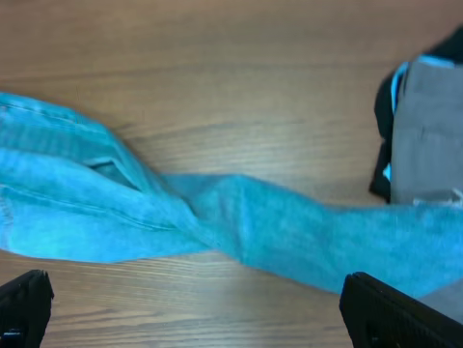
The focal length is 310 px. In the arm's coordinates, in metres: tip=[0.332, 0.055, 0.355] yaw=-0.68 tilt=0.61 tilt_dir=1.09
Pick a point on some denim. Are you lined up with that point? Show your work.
Denim: pixel (30, 185)
Spot straight below the gripper: (231, 239)
Offset right in the picture ≈ -0.282 m
Offset up in the picture ≈ 0.073 m
Picture right, in the arm's axes = (cos(yaw), sin(yaw)) = (cos(-0.68), sin(-0.68)) = (0.778, -0.629)
Picture up, in the arm's axes = (-sin(yaw), cos(yaw)) = (0.629, 0.778)
Move = offset right × picture right + offset up × picture up = -0.282 × (0.778, -0.629) + 0.073 × (0.629, 0.778) = (-0.173, 0.234) m
Target = tip + move = (0.332, 0.055) + (-0.173, 0.234) = (0.159, 0.289) m
Distance to move = √((-0.173)² + 0.234²) = 0.291 m
Lined up (within 0.02 m)? 0.291 ≥ 0.02, so no
